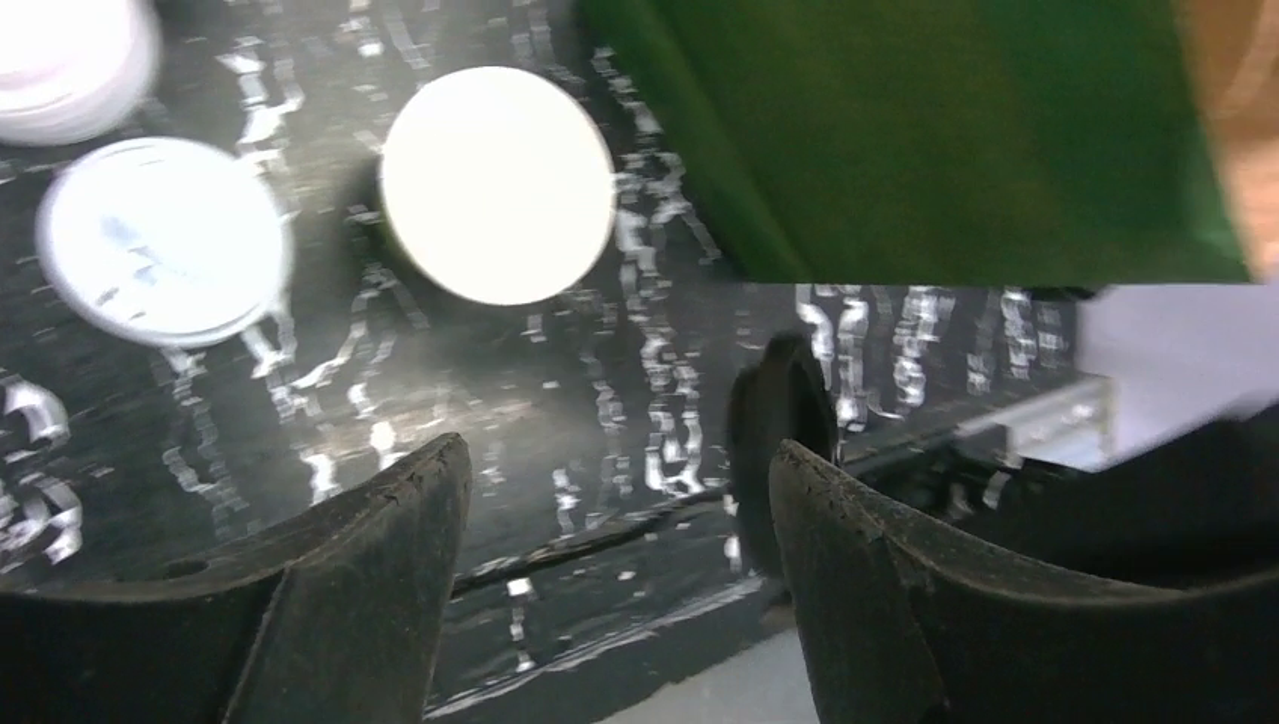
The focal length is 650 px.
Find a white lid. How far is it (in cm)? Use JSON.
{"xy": [495, 151], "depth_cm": 24.2}
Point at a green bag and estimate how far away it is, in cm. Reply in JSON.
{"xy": [925, 142], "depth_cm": 26.3}
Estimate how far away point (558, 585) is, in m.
0.409
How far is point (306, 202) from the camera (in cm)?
31.1
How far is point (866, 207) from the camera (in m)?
0.317
